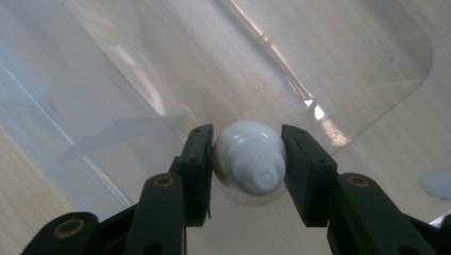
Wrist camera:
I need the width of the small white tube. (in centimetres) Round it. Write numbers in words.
Three centimetres
